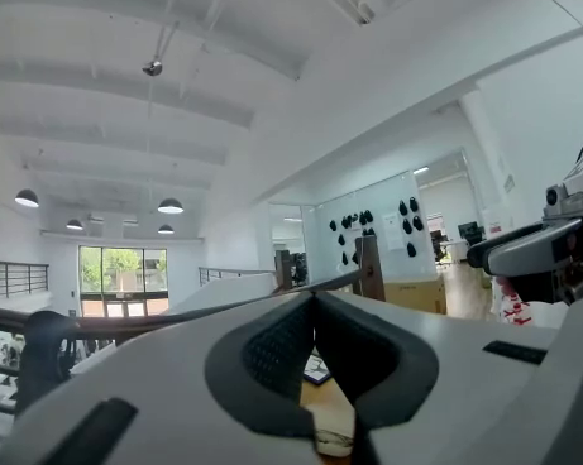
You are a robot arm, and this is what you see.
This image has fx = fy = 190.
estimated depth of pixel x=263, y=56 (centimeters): 177
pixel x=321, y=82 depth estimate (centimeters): 177
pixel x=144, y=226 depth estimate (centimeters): 555
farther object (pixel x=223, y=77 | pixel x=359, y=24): pixel x=223, y=77
